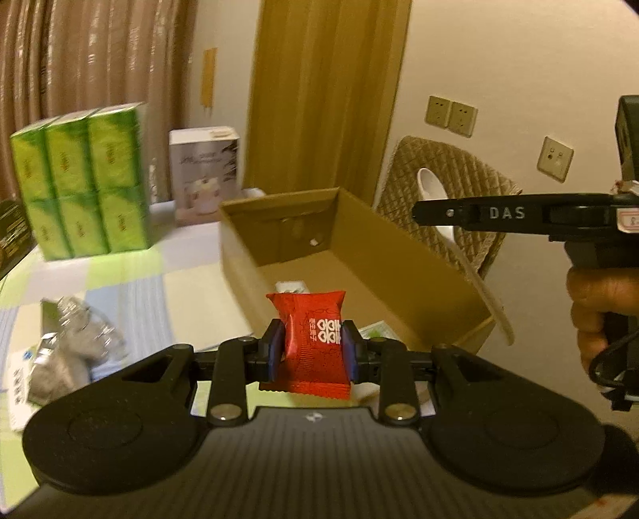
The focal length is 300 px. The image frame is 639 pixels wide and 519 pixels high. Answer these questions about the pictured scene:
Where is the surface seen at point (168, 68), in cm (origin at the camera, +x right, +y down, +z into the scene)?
(-66.7, -85.6, 104.8)

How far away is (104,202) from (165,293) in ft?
0.652

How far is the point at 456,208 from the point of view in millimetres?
166

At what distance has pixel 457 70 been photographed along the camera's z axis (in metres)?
0.662

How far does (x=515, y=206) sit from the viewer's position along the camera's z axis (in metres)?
0.122

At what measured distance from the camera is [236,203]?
414 millimetres

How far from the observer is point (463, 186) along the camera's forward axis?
0.707 m

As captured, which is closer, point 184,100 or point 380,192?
point 380,192

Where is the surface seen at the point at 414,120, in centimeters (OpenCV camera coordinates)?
(31.9, -43.0, 84.2)

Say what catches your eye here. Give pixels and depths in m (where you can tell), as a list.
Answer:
- white medicine box (18,383)
- spoon (433,190): 0.232 m
- open cardboard box (407,240): 0.390 m
- crumpled silver bag (68,347): 0.250 m
- red snack packet (310,343): 0.141 m
- white carton (204,172): 0.535 m

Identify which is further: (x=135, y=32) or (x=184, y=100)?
(x=184, y=100)

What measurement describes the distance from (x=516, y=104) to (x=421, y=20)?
1.385 feet

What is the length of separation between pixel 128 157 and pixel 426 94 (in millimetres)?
822

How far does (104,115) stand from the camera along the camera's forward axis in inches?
13.20

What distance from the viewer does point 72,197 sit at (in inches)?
14.89

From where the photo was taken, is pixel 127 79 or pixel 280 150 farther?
pixel 127 79

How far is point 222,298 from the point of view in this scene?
1.417 feet

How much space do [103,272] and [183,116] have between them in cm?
113.0
